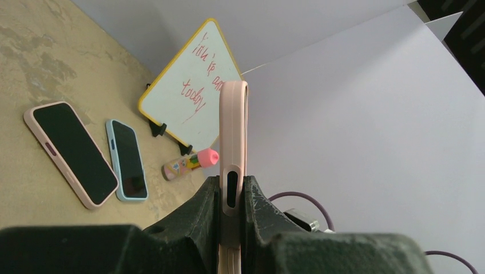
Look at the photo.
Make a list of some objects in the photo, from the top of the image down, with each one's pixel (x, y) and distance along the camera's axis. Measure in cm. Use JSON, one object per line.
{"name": "whiteboard with yellow frame", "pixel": [184, 97], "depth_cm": 61.9}
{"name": "pink smartphone", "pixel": [233, 99], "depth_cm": 11.5}
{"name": "pink smartphone", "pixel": [56, 126], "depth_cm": 31.8}
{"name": "black display stand", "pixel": [156, 130], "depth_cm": 59.1}
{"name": "light blue smartphone", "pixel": [126, 160], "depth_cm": 43.5}
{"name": "small bottle with pink cap", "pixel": [173, 169], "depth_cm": 56.3}

